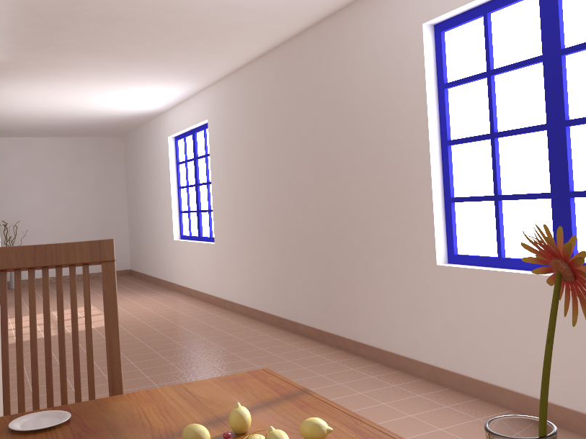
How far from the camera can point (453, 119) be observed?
383 centimetres

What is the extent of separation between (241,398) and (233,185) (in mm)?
5467

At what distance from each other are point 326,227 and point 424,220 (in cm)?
123

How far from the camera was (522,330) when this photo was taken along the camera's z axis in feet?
10.5

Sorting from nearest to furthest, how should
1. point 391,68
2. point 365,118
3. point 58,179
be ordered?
point 391,68
point 365,118
point 58,179

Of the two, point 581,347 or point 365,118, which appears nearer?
point 581,347

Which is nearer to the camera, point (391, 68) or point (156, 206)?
point (391, 68)

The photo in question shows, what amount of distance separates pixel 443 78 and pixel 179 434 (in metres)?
3.08

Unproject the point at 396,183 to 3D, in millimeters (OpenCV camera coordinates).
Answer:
(665, -229, 4081)

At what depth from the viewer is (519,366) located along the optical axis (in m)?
3.24

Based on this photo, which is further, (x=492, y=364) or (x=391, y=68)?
(x=391, y=68)

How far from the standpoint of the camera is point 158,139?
9347mm

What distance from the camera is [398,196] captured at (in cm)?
407

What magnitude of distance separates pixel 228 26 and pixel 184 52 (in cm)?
87

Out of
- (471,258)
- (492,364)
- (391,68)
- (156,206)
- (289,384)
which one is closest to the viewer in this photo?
(289,384)

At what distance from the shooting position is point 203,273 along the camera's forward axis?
7789mm

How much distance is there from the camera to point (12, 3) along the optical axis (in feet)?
13.3

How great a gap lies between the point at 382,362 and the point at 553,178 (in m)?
1.86

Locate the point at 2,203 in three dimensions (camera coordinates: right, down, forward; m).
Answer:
(-4.82, -0.27, 10.69)

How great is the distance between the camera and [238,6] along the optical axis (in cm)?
436

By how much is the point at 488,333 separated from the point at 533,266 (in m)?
0.46

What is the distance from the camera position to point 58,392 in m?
4.15

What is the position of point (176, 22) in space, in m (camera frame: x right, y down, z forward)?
(-0.86, -1.45, 4.66)
